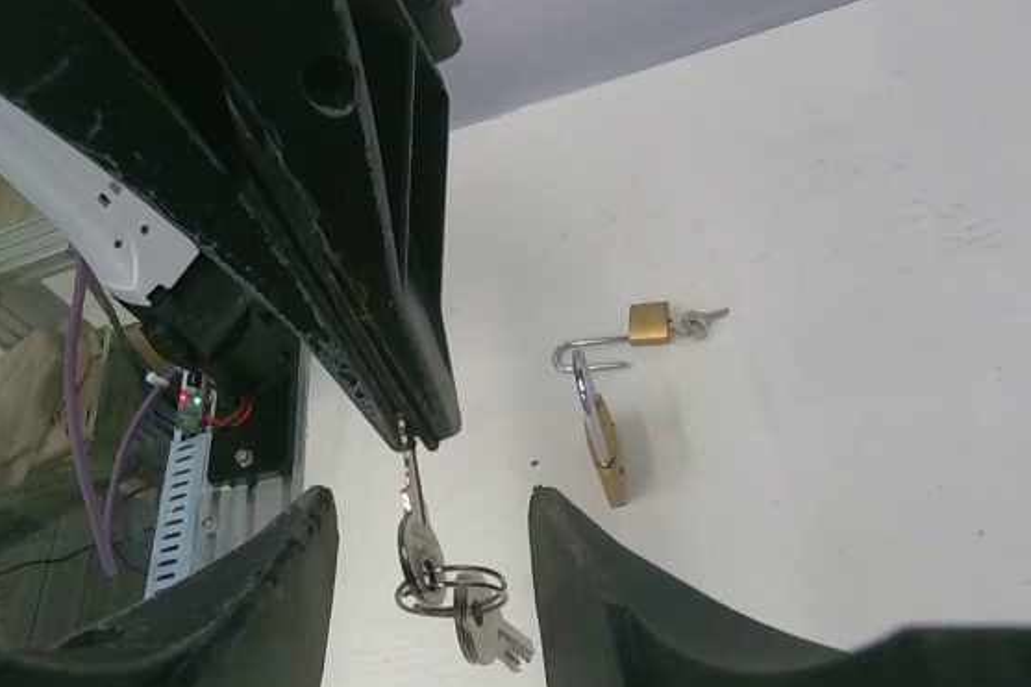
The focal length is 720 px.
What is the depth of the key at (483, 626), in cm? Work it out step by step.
Real span ≈ 1.0 cm
Endpoints: (459, 644), (500, 614)
Apparent span = √((500 − 459)² + (644 − 614)²) = 51 px
Depth = focal length × real span / apparent span = 720 × 1.0 / 51 = 14.1 cm
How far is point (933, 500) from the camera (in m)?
0.386
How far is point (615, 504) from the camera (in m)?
0.440
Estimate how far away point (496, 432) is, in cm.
49.7
